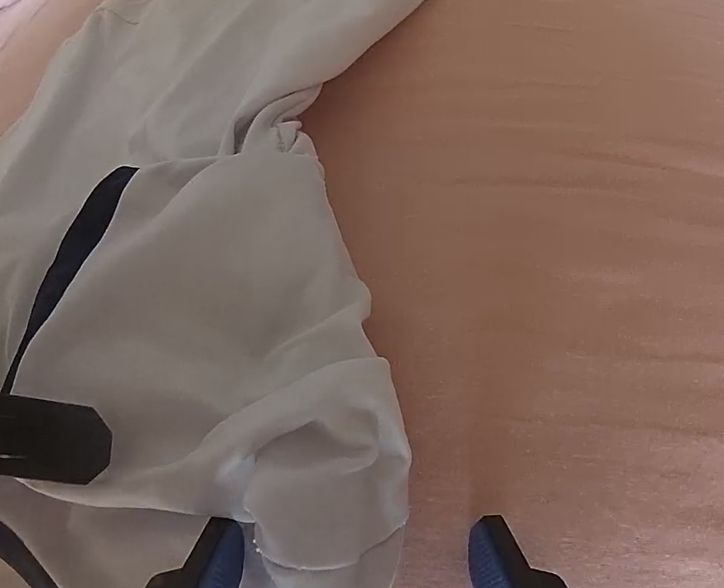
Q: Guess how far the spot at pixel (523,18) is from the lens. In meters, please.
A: 0.241 m
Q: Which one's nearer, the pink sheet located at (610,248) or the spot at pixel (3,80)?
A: the pink sheet located at (610,248)
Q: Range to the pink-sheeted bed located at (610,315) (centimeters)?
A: 13.8 cm
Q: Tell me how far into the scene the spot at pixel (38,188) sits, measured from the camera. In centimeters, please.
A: 23.0 cm
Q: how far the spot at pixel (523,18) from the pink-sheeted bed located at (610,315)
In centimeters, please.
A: 18.9 cm
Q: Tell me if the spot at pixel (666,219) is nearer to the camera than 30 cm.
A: yes
